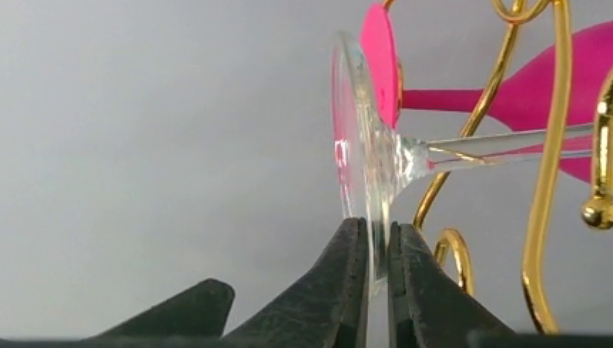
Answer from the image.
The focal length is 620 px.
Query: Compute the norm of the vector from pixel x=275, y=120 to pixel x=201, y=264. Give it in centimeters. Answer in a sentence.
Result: Going straight from pixel x=275, y=120 to pixel x=201, y=264 covers 13.4 cm.
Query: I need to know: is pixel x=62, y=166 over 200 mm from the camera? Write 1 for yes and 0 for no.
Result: 1
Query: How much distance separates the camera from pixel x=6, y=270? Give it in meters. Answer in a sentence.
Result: Looking through the camera, pixel x=6, y=270 is about 0.504 m away.
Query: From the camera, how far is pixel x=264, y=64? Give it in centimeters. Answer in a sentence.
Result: In this image, the depth of pixel x=264, y=64 is roughly 44.9 cm.
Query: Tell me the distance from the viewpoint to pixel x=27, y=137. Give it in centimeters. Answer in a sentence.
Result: The camera is separated from pixel x=27, y=137 by 46.3 cm.
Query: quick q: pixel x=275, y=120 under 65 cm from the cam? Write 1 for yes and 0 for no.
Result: 1
